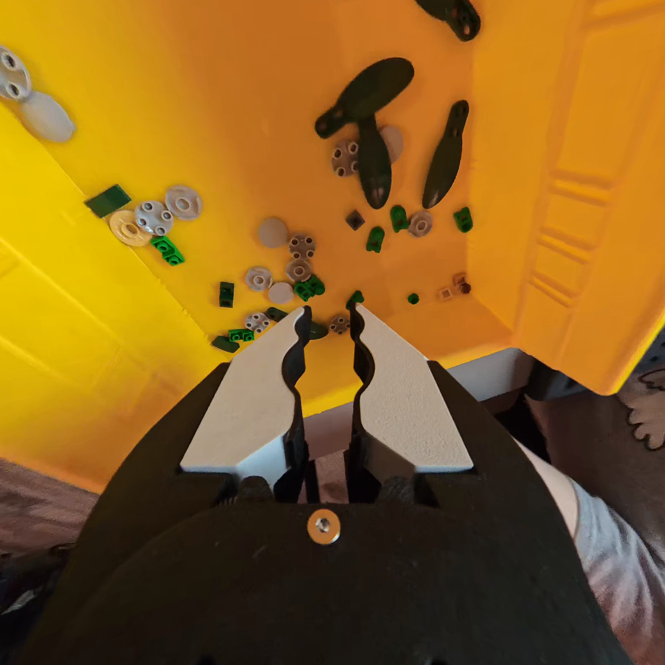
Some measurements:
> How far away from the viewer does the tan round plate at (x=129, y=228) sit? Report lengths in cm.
13.8 centimeters.
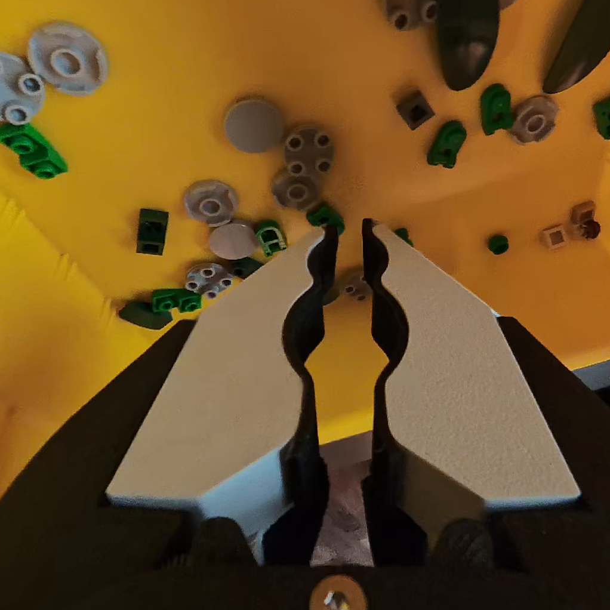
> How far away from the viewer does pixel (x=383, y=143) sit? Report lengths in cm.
14.0 centimeters.
